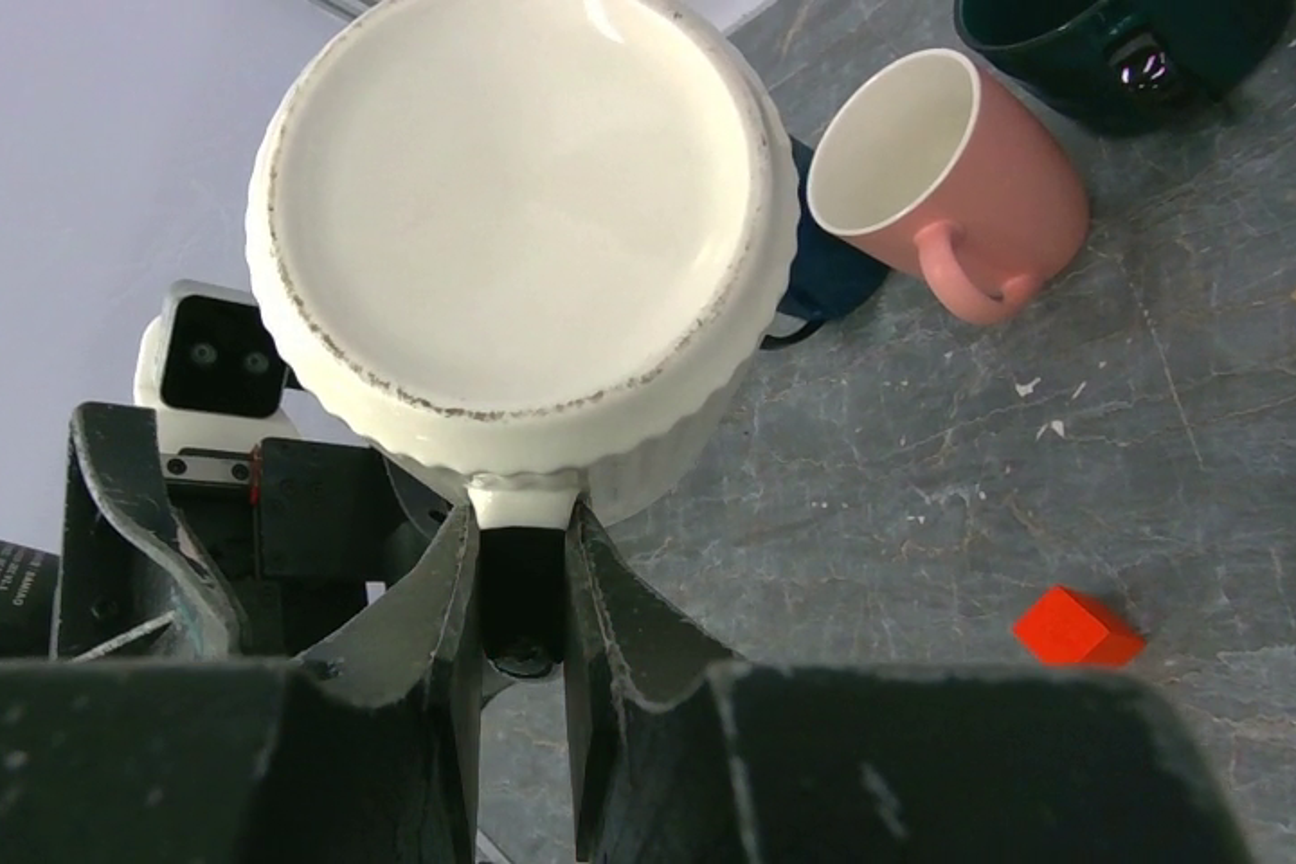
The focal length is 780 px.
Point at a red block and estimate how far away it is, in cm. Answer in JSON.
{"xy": [1070, 630], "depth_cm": 28.0}
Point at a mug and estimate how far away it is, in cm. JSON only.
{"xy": [944, 180], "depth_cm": 29.4}
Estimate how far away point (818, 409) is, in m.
0.453
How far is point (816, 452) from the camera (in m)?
0.445
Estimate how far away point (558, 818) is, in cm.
55.6
